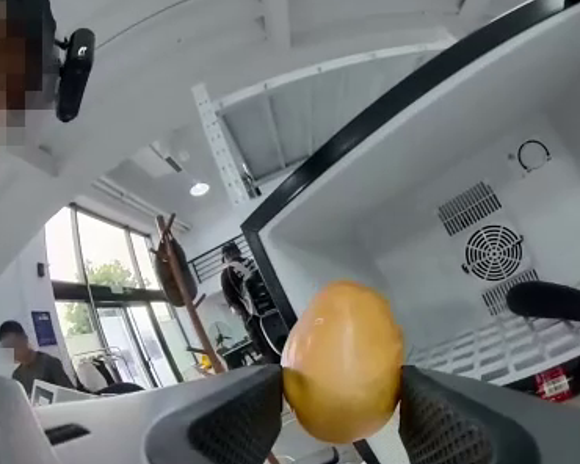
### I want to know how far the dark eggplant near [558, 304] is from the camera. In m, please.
Roughly 0.133 m.

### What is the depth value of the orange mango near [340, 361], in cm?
Roughly 8.6 cm.

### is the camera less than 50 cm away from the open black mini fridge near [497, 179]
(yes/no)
Yes.

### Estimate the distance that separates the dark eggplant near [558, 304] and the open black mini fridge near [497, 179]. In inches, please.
Roughly 7.4 in.

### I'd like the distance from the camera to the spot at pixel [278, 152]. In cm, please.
Roughly 118.4 cm.

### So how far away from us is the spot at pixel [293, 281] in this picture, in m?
Roughly 0.235 m.

